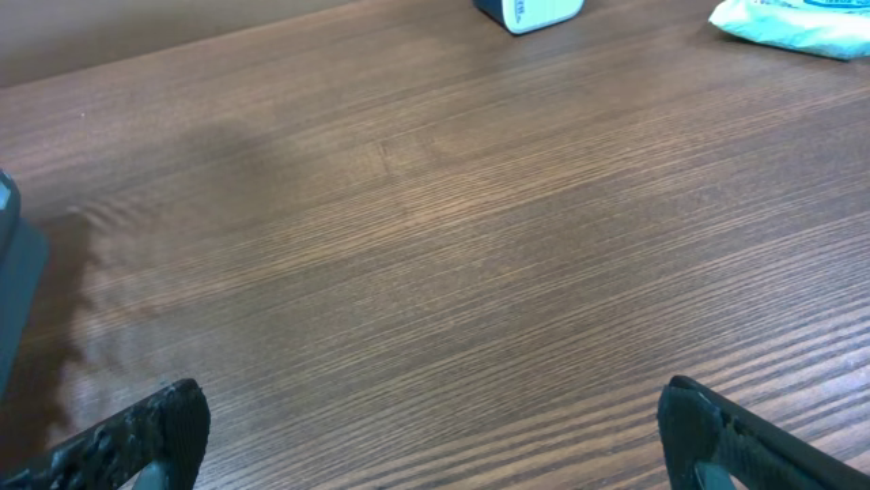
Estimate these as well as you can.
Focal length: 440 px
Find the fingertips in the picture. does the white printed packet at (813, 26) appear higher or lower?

Higher

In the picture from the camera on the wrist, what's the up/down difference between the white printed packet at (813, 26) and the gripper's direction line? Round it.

8 centimeters up

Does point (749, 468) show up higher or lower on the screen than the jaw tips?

Lower

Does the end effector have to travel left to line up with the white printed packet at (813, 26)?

No

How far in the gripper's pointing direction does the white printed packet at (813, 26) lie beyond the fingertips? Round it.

30 centimeters

